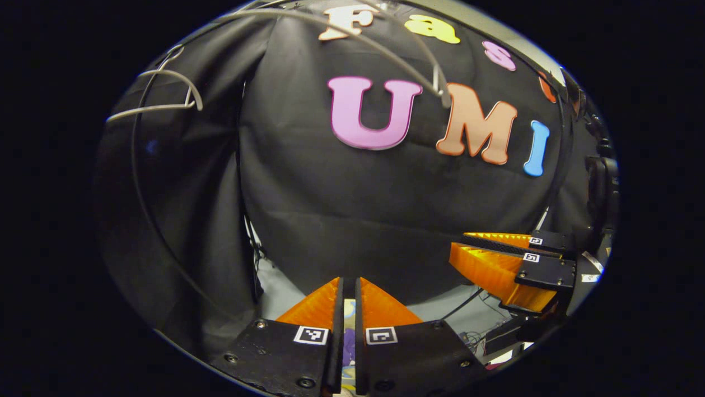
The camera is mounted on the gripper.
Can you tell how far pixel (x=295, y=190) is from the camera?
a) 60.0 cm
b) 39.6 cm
a
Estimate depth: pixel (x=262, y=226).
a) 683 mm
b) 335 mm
a
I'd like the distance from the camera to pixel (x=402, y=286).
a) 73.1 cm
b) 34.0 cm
a
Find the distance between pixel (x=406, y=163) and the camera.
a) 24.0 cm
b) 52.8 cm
b
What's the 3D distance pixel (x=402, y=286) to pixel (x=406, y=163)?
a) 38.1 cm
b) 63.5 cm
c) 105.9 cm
b
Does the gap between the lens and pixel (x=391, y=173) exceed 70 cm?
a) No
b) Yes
a
